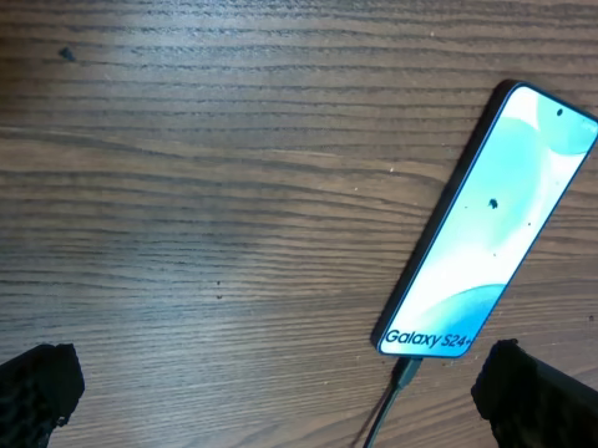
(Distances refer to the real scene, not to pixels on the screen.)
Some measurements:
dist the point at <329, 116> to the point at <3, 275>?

about 14.0 cm

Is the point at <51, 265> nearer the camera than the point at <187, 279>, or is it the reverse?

the point at <51, 265>

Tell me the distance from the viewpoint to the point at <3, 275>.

about 14.0 cm

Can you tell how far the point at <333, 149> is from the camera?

about 17.5 cm

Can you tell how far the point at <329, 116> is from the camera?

about 16.8 cm

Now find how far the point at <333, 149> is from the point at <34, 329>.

about 14.4 cm

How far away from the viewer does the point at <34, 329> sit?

about 15.3 cm

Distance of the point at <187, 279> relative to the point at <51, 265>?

about 5.4 cm

